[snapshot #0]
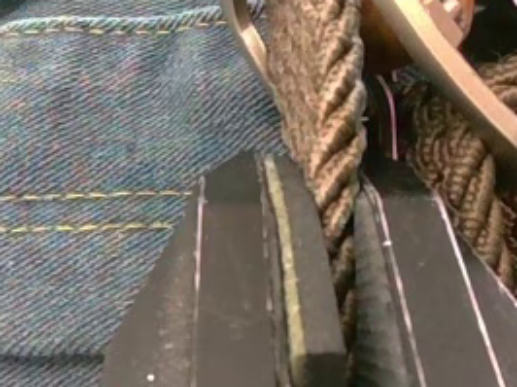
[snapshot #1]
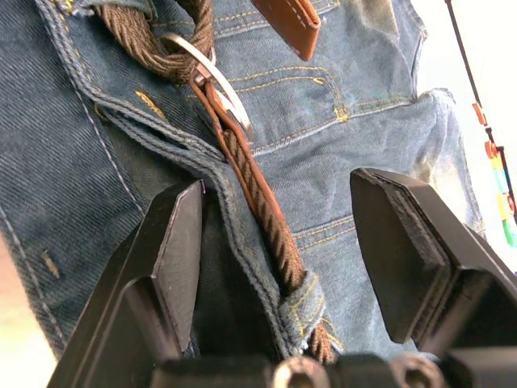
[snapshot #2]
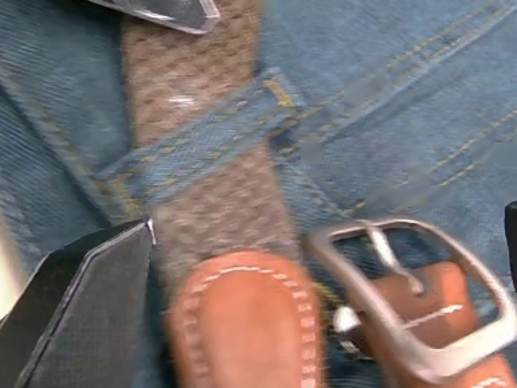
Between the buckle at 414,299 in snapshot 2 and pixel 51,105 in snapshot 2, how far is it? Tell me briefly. My estimate is 0.098 m.
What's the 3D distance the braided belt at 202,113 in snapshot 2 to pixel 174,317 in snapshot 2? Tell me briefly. That's roughly 0.052 m.
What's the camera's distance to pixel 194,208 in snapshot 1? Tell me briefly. 0.084 m, roughly.
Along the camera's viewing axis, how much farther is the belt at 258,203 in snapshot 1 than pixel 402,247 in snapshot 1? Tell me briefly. The gap is 0.031 m.
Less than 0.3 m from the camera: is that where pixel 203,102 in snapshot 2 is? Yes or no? Yes.
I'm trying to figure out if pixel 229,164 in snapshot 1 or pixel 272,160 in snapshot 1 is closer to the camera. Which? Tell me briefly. Pixel 229,164 in snapshot 1 is closer.
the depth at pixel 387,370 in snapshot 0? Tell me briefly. About 0.063 m.
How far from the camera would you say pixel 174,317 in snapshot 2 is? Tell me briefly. Somewhere near 0.108 m.
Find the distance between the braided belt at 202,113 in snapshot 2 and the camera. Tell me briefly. Approximately 0.133 m.
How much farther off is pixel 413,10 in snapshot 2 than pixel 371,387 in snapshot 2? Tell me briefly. Something like 0.069 m.
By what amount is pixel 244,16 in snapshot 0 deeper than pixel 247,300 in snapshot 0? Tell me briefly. 0.041 m farther.
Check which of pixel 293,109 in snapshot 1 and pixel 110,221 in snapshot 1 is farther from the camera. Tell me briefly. Pixel 293,109 in snapshot 1.
